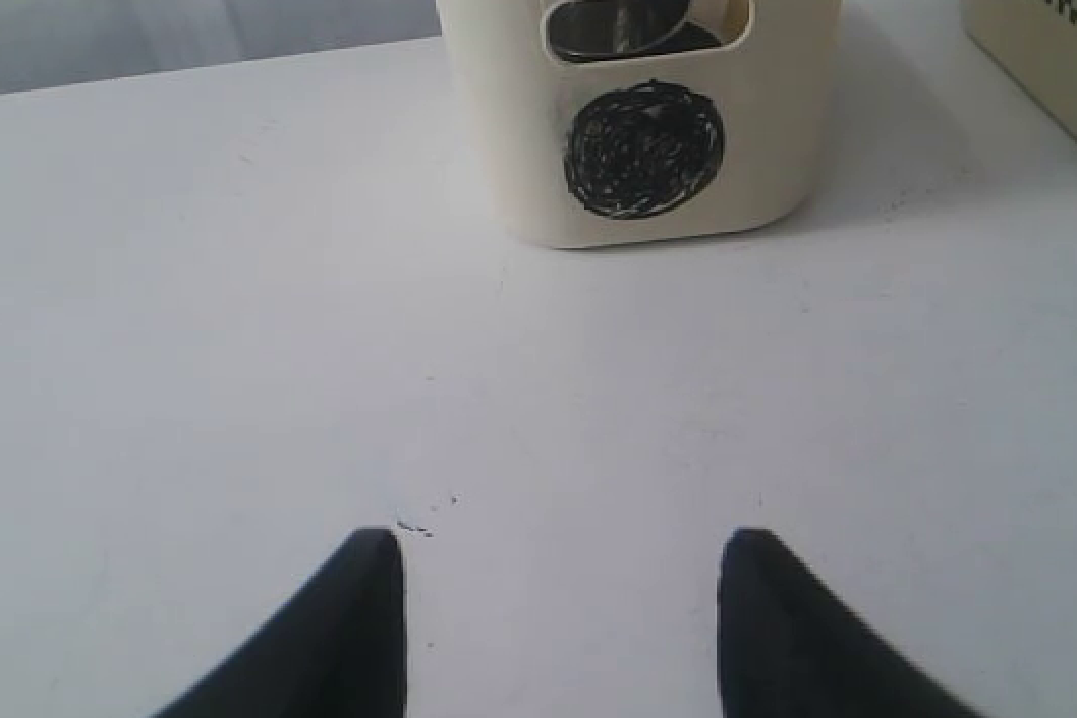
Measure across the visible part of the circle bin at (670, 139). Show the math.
Real size ≈ 15.3 cm
Edge pixels: (452, 69), (829, 69)
Size in pixels = 829 - 452 = 377 px
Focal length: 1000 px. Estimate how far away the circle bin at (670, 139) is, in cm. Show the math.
Distance from the camera = focal length × real size / size in pixels = 1000 × 15.3 / 377 = 40.6 cm
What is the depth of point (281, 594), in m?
0.098
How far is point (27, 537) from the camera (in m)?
0.347
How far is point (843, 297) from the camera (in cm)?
40.7
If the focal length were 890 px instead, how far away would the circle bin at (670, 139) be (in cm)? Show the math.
Distance from the camera = focal length × real size / size in pixels = 890 × 15.3 / 377 = 36.1 cm
